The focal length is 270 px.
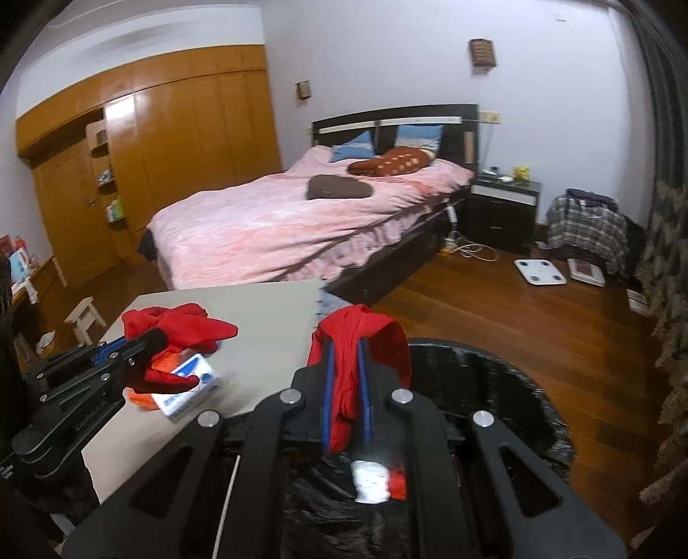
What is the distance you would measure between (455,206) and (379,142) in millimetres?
1064

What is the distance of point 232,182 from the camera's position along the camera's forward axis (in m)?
3.065

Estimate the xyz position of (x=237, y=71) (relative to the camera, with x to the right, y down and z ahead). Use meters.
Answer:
(-1.427, -2.787, 2.439)

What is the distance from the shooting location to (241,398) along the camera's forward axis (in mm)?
322

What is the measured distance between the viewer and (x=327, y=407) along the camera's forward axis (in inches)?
3.00

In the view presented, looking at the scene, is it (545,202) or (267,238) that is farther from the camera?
(545,202)

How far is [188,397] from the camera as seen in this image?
30.0cm

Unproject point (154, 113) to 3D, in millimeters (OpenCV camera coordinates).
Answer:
(-2200, -1940, 1960)

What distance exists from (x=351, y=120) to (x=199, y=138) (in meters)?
1.859

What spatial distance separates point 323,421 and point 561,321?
1.372 meters

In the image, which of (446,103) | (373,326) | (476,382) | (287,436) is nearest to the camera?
(287,436)

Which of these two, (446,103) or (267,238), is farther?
(446,103)

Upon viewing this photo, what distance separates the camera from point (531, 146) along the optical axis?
4.468 feet

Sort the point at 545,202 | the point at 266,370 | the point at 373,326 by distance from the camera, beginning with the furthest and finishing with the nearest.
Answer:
the point at 545,202 > the point at 266,370 > the point at 373,326

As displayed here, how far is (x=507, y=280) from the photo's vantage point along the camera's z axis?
129.5 centimetres

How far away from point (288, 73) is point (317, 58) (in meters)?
0.585

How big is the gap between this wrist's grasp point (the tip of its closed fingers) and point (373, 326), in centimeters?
1.9

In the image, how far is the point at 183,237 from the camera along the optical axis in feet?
2.755

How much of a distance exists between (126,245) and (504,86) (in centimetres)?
412.6

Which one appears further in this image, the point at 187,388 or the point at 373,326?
the point at 187,388

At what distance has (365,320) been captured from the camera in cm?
13.3

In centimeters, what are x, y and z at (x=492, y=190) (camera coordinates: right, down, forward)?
(95.9, -59.8, 145.6)

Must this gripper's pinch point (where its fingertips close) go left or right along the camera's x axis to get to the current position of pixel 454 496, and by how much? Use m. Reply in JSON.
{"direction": "right", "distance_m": 0.023}

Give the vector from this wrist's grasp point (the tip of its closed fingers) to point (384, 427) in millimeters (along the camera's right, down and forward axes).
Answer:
(10, 6, -62)

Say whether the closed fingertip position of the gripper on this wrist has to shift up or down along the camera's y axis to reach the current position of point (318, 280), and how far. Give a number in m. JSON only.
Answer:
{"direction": "up", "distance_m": 0.040}

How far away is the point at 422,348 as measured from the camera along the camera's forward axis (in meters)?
0.356

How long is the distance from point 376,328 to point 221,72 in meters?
3.830
